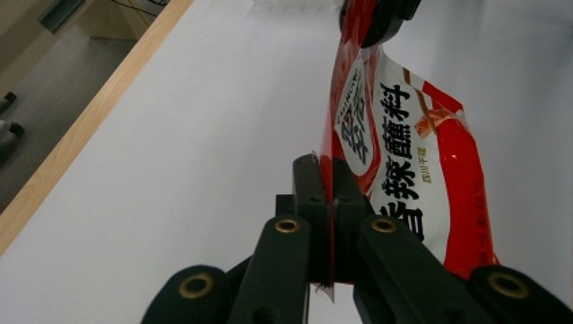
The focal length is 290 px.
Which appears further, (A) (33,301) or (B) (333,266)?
(A) (33,301)

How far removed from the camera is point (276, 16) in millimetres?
402

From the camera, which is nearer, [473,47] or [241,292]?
[241,292]

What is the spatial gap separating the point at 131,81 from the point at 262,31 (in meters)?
0.222

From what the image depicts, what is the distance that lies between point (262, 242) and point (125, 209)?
0.298 m

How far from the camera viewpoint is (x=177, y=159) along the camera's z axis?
0.325 metres

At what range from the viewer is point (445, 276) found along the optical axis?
0.055 metres

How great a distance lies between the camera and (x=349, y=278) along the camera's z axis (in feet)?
0.261

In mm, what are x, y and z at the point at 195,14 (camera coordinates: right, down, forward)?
(-143, -233, 460)

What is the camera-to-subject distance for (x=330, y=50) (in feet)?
1.127

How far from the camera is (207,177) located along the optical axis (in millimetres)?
303

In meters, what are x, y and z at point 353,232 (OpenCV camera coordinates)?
(0.018, 0.019, 0.080)

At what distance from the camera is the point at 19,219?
37.3 cm

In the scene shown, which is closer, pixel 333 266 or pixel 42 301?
pixel 333 266

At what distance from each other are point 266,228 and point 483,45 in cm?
32.5

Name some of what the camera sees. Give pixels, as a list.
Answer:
- red packet (406, 176)

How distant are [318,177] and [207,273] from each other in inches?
1.95

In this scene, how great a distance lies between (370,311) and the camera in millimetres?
68
